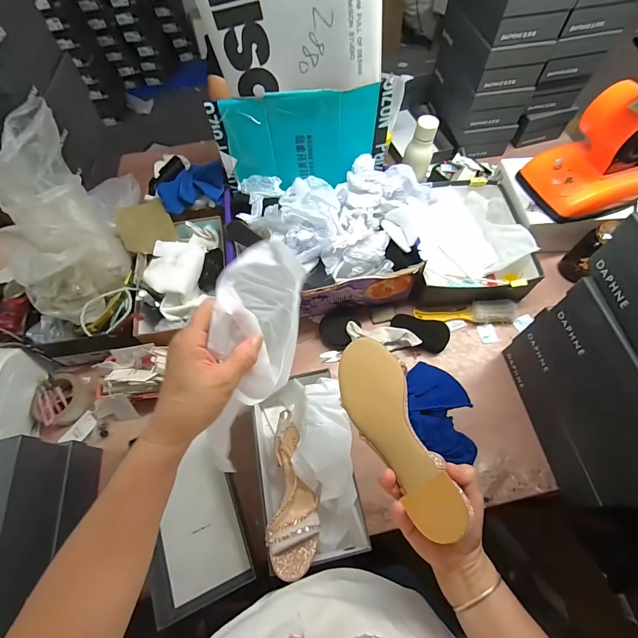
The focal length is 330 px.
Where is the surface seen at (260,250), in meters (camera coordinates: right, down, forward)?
(-0.062, -0.073, 0.356)

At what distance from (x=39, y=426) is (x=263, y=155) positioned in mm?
740

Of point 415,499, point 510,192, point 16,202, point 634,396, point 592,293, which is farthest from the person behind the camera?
point 510,192

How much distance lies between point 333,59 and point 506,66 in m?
0.505

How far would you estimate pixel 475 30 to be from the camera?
0.801 metres

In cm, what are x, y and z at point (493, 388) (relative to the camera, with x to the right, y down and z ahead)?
(36.2, 14.3, 68.6)

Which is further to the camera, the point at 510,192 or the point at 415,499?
the point at 510,192

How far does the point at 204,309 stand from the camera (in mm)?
287

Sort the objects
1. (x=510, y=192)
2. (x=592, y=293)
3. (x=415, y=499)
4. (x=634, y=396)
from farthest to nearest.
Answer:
(x=510, y=192), (x=592, y=293), (x=634, y=396), (x=415, y=499)

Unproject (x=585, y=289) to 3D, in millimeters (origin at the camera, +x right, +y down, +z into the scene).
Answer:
(381, -43, 475)

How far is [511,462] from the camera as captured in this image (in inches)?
24.09

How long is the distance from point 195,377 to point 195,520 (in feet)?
1.522

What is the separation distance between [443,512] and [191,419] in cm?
23.7

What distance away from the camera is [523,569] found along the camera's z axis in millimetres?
1056

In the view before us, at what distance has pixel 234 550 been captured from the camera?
1.875 ft

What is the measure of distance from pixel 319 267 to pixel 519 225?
465 millimetres

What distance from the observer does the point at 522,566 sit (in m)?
1.063

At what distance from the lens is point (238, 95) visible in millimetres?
614

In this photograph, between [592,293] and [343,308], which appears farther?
[343,308]

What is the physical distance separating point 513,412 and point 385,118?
650 mm

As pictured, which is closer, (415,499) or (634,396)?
(415,499)

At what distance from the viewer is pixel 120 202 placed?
0.796 metres

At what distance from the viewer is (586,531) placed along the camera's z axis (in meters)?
0.947
